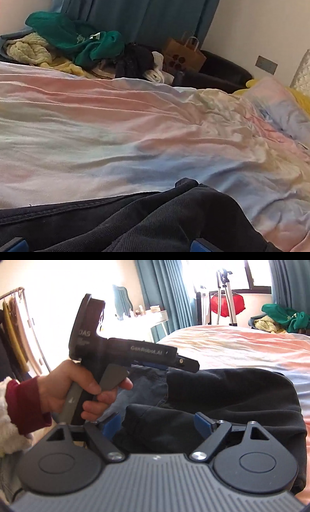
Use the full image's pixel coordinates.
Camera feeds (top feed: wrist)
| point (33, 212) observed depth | 21.8 cm |
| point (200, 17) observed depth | 233.9 cm |
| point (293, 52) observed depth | 176.9 cm |
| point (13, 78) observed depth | 54.8 cm |
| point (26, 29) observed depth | 154.5 cm |
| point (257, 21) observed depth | 200.0 cm |
